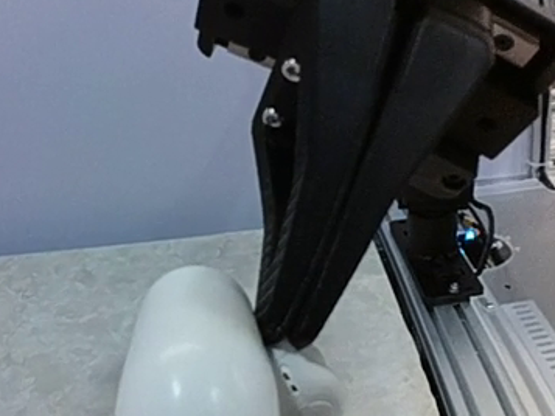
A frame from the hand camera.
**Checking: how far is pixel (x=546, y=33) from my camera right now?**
~12.7 centimetres.

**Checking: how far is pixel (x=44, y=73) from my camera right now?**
~74.3 centimetres.

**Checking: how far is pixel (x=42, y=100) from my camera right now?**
~76.0 centimetres.

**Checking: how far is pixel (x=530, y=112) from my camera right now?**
~13.9 centimetres.

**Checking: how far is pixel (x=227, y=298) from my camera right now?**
~9.8 centimetres.

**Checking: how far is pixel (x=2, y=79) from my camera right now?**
~74.4 centimetres.

